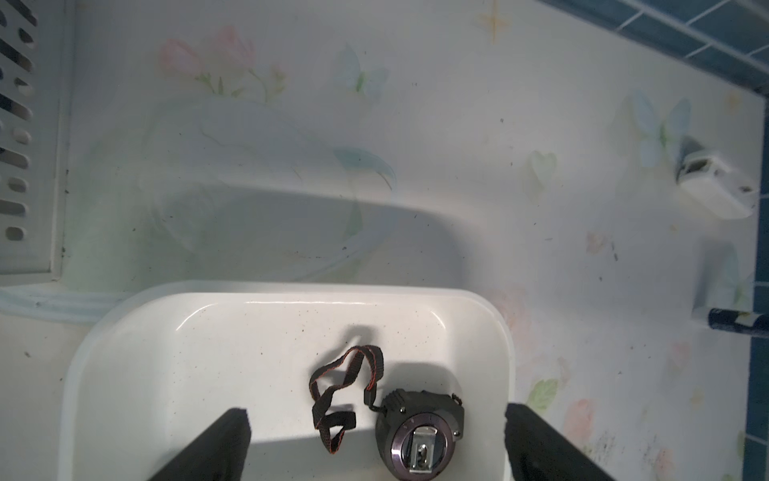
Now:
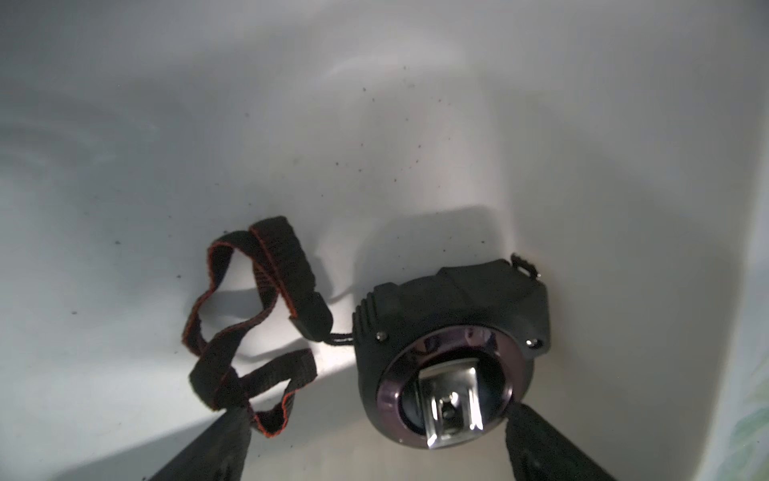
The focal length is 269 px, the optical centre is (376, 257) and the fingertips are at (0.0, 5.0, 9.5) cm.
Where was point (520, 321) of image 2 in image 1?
[454, 420]
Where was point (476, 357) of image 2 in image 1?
[435, 431]
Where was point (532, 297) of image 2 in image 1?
[459, 411]
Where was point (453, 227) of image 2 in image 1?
[431, 373]
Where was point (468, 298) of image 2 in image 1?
[436, 404]
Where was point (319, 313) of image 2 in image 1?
[374, 392]
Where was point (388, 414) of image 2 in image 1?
[396, 448]
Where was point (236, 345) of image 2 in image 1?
[331, 397]
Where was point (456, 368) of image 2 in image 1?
[428, 433]
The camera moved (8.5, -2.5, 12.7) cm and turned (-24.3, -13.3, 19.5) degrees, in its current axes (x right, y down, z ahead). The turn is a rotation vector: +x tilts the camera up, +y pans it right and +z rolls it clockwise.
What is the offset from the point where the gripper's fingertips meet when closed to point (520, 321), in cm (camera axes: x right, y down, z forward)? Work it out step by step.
Same point in image 1: (454, 420)
Lens distortion: small, but non-square pixels can throw off triangulation
Depth ≈ 8.2 cm
Right of the camera ≈ 4.4 cm
Down from the camera ≈ 1.8 cm
Offset = (right, down, depth) - fingertips = (4.4, 1.8, 8.2) - (0.0, 5.0, 9.5) = (4.4, -3.2, -1.3) cm
Would closing now pinch that exact spot? no
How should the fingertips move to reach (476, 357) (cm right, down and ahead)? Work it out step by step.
Same point in image 1: (435, 431)
Lens distortion: small, but non-square pixels can throw off triangulation
Depth ≈ 8.4 cm
Right of the camera ≈ 3.1 cm
Down from the camera ≈ 2.9 cm
Offset = (right, down, depth) - fingertips = (3.1, 2.9, 8.4) - (0.0, 5.0, 9.5) = (3.1, -2.1, -1.1) cm
Would closing now pinch that exact spot? no
